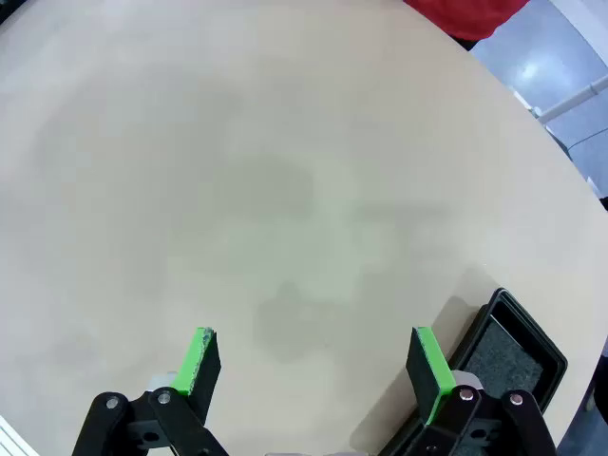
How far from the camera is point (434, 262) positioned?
27.8 centimetres

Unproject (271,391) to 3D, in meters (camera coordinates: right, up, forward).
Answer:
(-0.026, -0.119, 0.242)

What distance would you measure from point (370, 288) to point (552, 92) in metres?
1.787

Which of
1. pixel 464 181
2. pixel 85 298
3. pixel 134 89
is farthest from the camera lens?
pixel 464 181

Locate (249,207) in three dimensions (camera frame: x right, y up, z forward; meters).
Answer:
(-0.043, 0.022, 0.259)

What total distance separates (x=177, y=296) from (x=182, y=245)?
3.9cm

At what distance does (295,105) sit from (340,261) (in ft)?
0.447

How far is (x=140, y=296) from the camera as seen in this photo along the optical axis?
23.6 cm

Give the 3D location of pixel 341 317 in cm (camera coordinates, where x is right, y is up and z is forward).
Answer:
(2.8, -6.3, 25.9)

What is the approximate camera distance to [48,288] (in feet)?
0.726

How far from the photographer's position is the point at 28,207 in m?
0.226

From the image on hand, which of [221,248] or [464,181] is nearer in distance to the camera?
[221,248]

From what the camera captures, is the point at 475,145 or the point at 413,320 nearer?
the point at 413,320

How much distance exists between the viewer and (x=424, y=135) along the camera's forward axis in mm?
295

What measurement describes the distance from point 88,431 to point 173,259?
17.9cm

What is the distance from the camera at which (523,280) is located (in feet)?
0.957

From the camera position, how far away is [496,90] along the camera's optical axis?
1.061 feet

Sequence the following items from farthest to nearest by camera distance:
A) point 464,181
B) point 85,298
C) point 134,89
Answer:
point 464,181 → point 134,89 → point 85,298

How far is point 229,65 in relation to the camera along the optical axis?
10.77 inches

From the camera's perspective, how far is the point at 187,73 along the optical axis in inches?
10.48

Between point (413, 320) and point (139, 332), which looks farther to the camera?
point (413, 320)

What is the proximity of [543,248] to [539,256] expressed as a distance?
0.042 ft

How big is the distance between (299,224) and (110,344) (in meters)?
0.177
